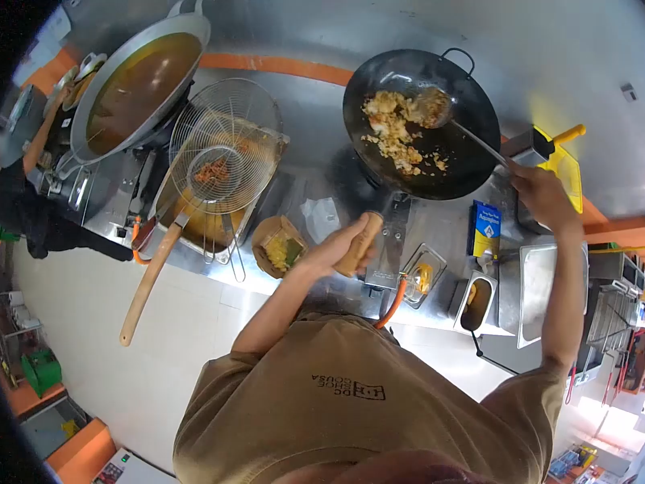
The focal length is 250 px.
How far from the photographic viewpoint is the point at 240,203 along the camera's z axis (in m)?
0.543

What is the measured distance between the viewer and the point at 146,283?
453 mm

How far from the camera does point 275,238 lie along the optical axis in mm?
630

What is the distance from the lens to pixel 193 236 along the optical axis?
1.819ft

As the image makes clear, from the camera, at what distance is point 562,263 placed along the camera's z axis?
223mm

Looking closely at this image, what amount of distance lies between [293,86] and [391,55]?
368 millimetres

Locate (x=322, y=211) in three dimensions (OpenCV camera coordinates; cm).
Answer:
(0.1, -7.7, 63.0)

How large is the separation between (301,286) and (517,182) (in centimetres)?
40.4

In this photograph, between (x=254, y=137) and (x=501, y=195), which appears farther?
(x=501, y=195)

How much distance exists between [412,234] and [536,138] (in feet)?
1.657

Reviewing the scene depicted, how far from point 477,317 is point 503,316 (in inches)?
6.21

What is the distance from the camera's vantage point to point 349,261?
43.0 cm

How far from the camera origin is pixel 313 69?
0.742 m

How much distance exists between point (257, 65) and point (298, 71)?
16.3 centimetres

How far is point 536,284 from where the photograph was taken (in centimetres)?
66.3

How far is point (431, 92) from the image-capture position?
1.461 feet

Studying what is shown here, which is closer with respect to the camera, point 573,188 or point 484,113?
point 484,113

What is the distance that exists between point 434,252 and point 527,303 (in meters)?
0.474

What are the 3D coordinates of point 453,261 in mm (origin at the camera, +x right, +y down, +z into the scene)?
(404, 61, 688)

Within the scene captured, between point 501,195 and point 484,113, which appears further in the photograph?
point 501,195

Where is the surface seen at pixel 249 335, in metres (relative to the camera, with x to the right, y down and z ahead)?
(-0.135, 0.166, 0.409)
